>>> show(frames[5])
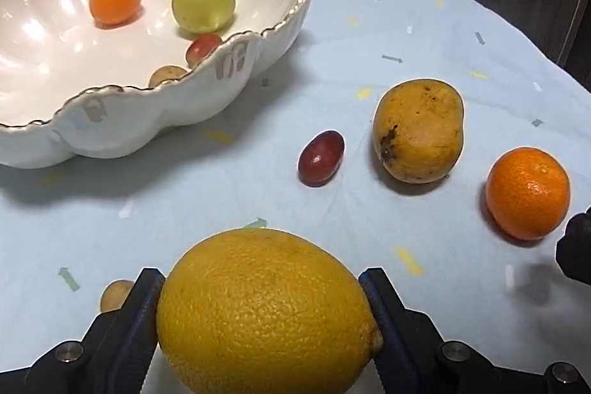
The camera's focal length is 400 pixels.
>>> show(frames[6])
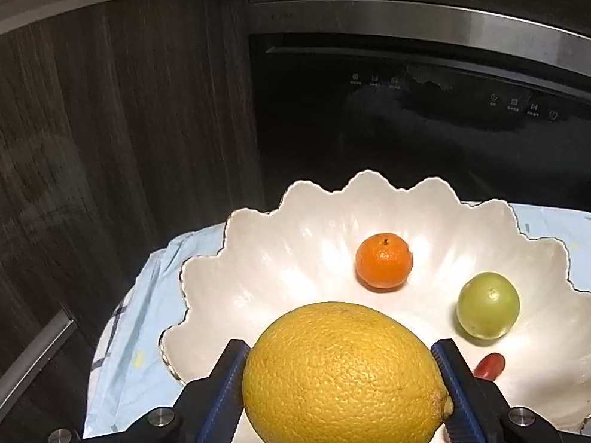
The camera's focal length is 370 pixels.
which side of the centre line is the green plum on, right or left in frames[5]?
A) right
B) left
B
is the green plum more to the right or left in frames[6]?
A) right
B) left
A
